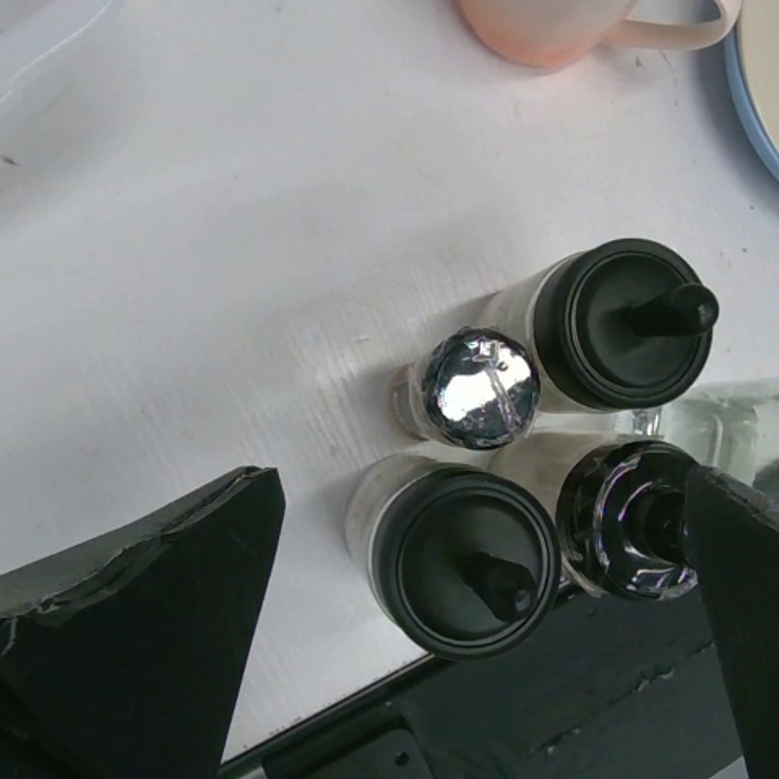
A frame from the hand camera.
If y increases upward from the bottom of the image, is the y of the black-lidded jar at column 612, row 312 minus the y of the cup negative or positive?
negative
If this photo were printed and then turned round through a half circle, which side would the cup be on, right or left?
left
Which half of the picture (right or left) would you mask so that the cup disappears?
right
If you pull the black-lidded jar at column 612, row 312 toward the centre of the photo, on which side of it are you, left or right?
left
